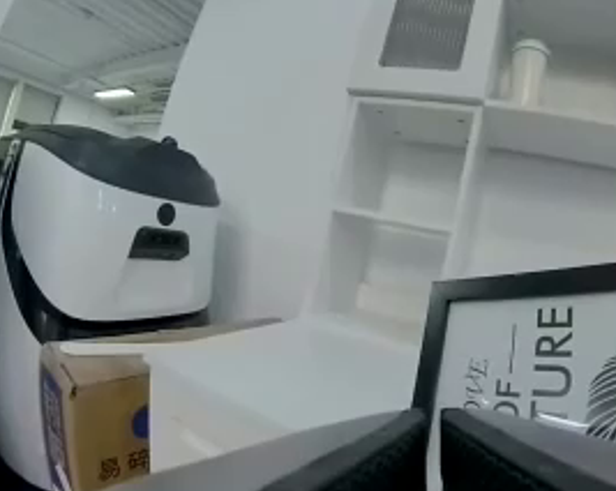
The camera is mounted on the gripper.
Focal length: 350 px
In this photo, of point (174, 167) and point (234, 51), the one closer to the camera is point (174, 167).
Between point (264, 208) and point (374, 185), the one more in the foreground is point (374, 185).
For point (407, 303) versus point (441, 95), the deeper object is point (407, 303).
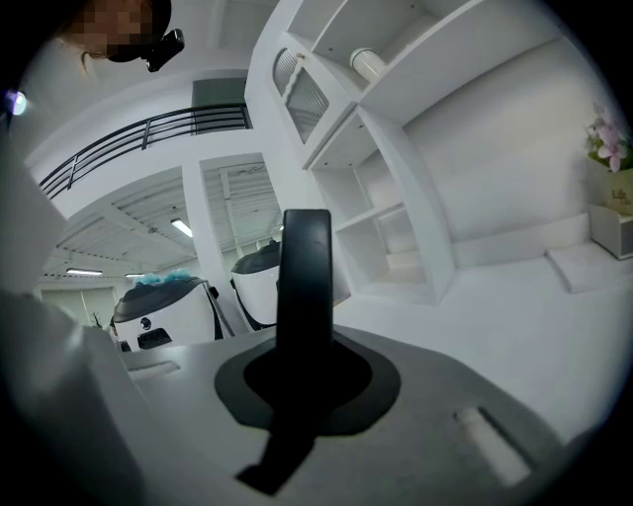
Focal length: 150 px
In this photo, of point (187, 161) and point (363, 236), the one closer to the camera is point (363, 236).
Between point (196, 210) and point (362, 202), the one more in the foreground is point (362, 202).
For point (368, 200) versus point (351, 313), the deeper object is point (368, 200).
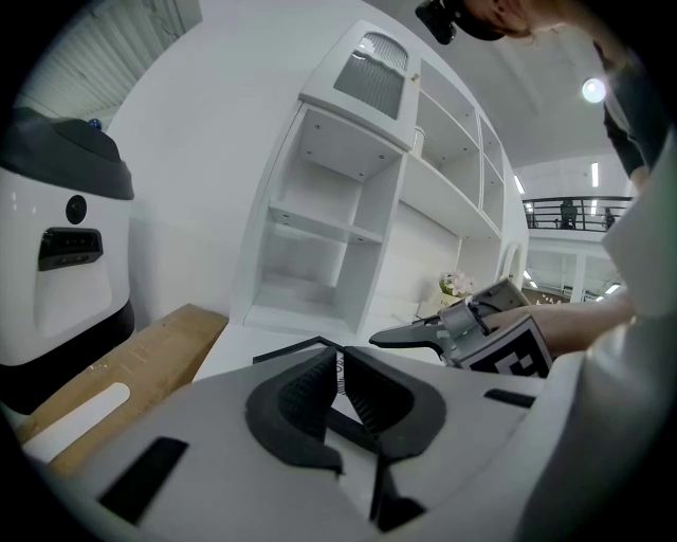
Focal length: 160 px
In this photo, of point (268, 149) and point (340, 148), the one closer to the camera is point (340, 148).
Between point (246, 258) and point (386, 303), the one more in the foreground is point (246, 258).
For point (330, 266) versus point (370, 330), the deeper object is point (330, 266).
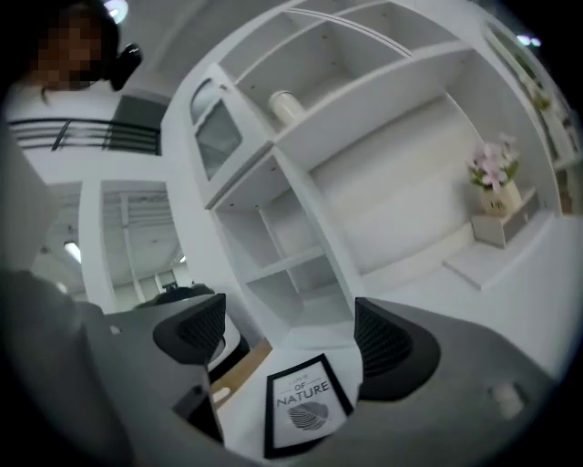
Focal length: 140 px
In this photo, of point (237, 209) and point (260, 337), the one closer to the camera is point (237, 209).
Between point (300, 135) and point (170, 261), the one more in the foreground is point (300, 135).
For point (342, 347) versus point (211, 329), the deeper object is point (342, 347).
